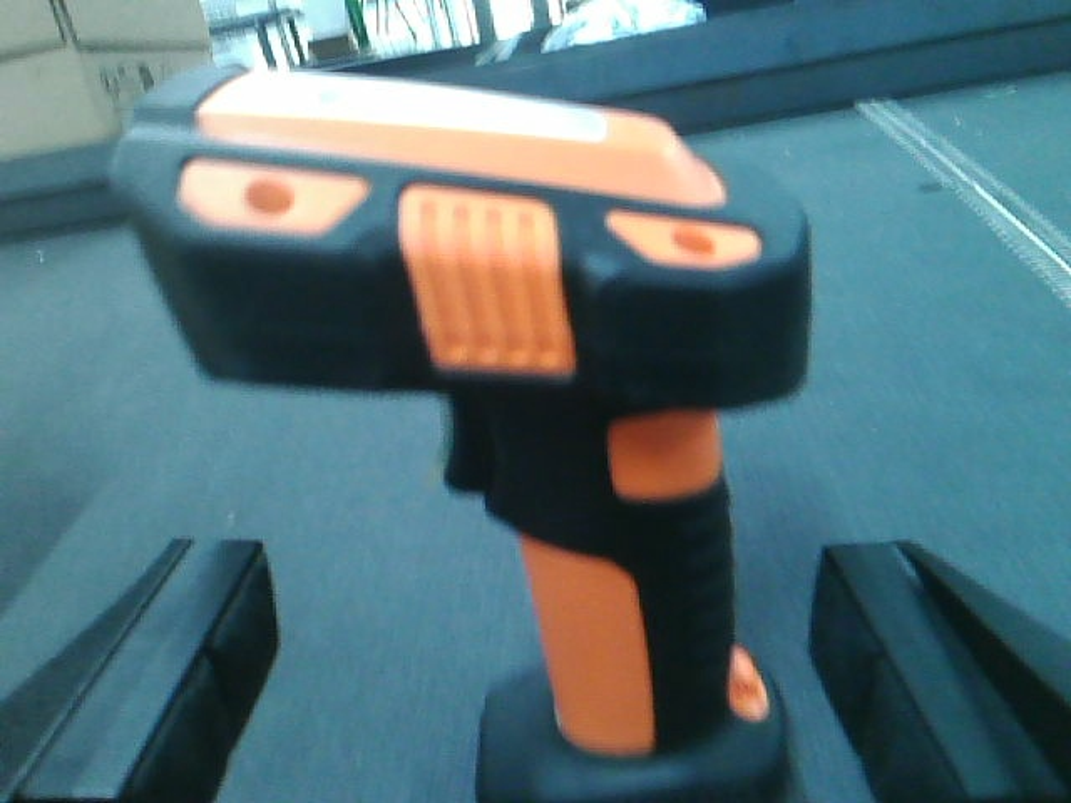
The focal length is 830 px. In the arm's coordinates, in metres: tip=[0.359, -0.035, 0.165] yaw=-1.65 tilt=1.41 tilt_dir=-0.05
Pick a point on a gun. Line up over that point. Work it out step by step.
Gun: pixel (578, 454)
Going straight down, the gripper lands: below the picture
Offset right in the picture ≈ 0.008 m
Offset up in the picture ≈ 0.029 m
Picture right, in the arm's axes = (cos(yaw), sin(yaw)) = (cos(-1.65), sin(-1.65)) = (-0.079, -0.997)
Picture up, in the arm's axes = (-sin(yaw), cos(yaw)) = (0.997, -0.079)
Move = offset right × picture right + offset up × picture up = 0.008 × (-0.079, -0.997) + 0.029 × (0.997, -0.079) = (0.028, -0.010) m
New position = tip + move = (0.359, -0.035) + (0.028, -0.010) = (0.387, -0.045) m
Length of the move = √(0.028² + (-0.010)²) = 0.030 m
Lined up already (within 0.02 m)? 0.030 ≥ 0.02, so no
